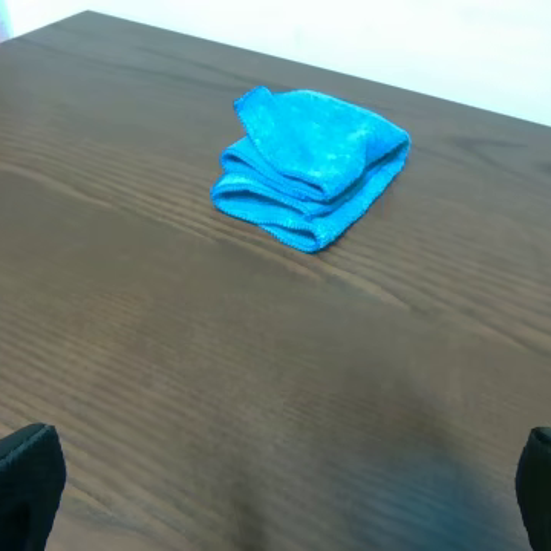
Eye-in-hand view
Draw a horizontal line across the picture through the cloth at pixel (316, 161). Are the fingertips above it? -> no
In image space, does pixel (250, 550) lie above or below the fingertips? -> below
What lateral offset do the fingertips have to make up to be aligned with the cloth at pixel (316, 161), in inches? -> right 0.9
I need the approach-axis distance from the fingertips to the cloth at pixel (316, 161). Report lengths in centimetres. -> 30.2
